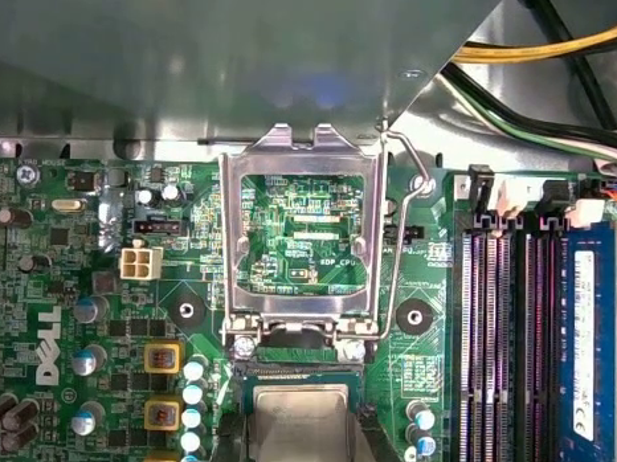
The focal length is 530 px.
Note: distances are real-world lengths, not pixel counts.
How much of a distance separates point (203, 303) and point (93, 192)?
0.174 feet

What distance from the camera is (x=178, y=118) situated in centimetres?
15.0

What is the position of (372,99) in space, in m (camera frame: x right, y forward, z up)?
(0.016, 0.131, 0.032)

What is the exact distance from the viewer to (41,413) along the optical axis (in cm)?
17.0

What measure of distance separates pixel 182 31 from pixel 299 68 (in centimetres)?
2.7

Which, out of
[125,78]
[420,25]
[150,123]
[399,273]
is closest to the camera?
[420,25]

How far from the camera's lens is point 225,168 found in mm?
151

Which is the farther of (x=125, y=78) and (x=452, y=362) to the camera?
(x=452, y=362)

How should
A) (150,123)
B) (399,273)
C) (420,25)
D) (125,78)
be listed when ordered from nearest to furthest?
(420,25) → (125,78) → (150,123) → (399,273)

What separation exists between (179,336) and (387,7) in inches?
5.05

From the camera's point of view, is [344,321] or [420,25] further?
[344,321]

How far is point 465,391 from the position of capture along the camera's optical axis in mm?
173

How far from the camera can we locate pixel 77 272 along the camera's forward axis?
0.172m

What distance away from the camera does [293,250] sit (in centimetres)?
17.6

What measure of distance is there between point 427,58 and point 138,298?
0.394ft

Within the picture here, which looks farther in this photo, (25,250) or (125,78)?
(25,250)

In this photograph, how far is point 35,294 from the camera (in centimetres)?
17.1

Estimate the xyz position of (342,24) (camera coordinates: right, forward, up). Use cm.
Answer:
(0.6, 8.8, 3.4)

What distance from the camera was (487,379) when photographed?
6.81 inches

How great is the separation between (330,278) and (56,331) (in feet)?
0.309

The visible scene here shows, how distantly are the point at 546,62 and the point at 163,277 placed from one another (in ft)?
0.508

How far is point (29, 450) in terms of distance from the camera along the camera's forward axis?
0.169 meters

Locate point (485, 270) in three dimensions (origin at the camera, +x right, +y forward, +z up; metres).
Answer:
(0.057, 0.175, -0.013)
